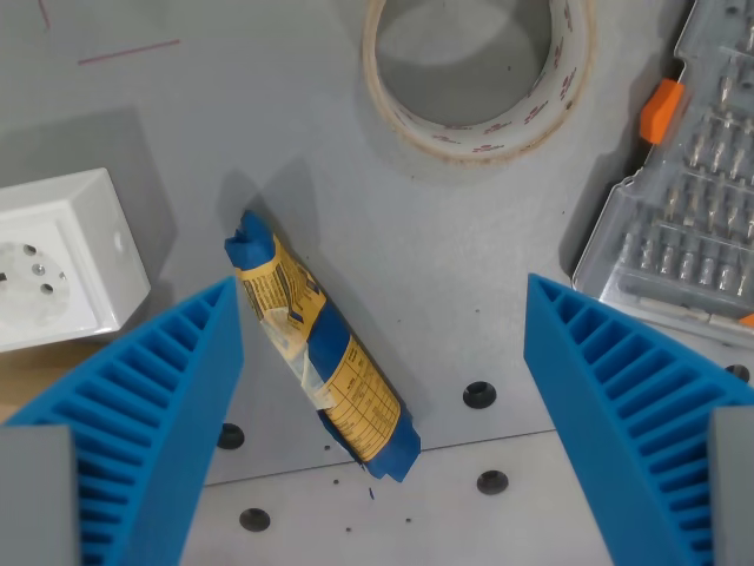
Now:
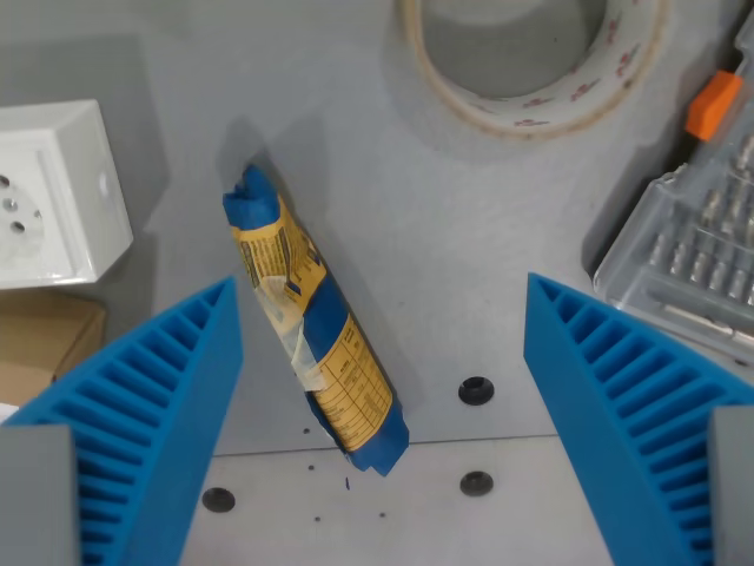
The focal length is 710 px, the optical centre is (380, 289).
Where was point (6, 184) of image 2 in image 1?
[33, 251]
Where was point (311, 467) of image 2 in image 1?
[336, 481]
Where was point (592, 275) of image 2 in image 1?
[570, 276]
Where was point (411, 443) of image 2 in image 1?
[423, 450]
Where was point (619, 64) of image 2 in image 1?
[562, 87]
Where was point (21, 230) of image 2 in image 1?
[50, 291]
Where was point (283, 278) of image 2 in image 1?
[285, 309]
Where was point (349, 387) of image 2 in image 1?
[357, 402]
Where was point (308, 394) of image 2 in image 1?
[320, 412]
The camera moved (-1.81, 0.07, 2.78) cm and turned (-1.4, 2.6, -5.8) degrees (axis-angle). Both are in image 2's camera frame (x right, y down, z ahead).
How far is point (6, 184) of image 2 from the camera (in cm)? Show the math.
Same point in image 1: (33, 251)
Lens distortion: small
Without the rotation = (33, 251) rotated by (1.4, -2.6, 5.8) degrees = (-2, 195)
Shift in y = 195 - 184 = 11 px
Pixels from centre = 195 - 289 = -94 px
Depth = (focal length · move down - pixels from centre · move ahead) / shift = (710 · 0.07 - (-94) · 2.78) / 11 = (49.7 - (-261.32)) / 11 = 311.02 / 11 = 28.3 cm
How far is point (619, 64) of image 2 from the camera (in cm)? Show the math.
Same point in image 1: (562, 87)
Lens distortion: small
Without the rotation = (562, 87) rotated by (1.4, -2.6, 5.8) degrees = (549, 88)
Shift in x = 549 - 619 = -70 px
Pixels from centre = 549 - 380 = 169 px
Depth = (focal length · move right - pixels from centre · move ahead) / shift = (710 · (-1.81) - 169 · 2.78) / (-70) = (-1285.1 - 469.82) / (-70) = -1754.92 / (-70) = 25.1 cm
